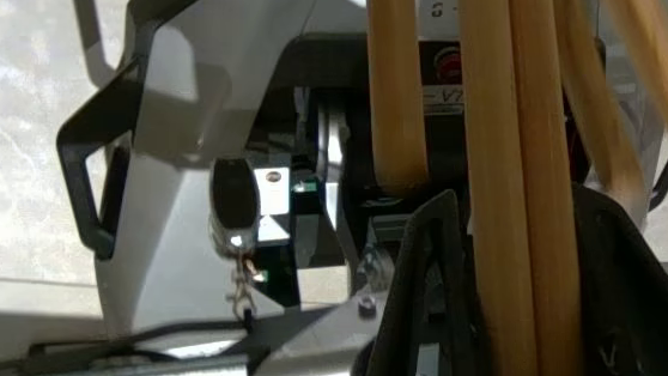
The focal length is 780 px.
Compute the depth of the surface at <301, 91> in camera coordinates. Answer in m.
Close to 0.636m.
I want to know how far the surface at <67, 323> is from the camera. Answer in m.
1.088m, roughly.
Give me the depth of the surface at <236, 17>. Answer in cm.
Roughly 55.1cm.
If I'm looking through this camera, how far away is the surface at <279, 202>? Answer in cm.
Its depth is about 73.3cm.
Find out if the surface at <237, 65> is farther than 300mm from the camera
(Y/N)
Y
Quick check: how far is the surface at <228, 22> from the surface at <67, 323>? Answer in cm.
I get 66.7cm.
